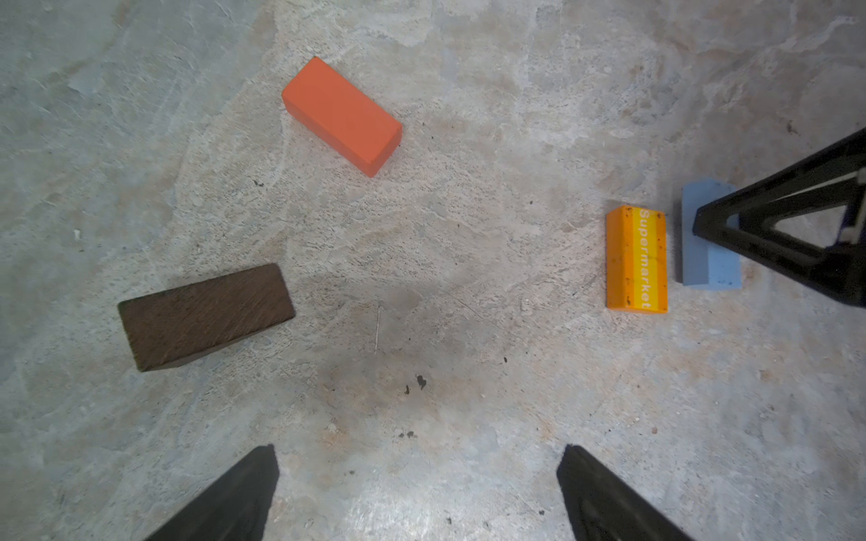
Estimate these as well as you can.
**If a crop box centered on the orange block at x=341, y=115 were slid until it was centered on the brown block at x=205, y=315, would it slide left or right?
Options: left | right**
left

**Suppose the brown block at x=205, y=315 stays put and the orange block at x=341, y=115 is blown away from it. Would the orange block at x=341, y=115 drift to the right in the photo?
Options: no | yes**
yes

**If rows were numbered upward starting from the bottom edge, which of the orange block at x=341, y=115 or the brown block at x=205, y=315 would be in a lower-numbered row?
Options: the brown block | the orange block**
the brown block

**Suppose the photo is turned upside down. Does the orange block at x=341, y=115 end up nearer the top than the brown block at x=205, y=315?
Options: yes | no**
no

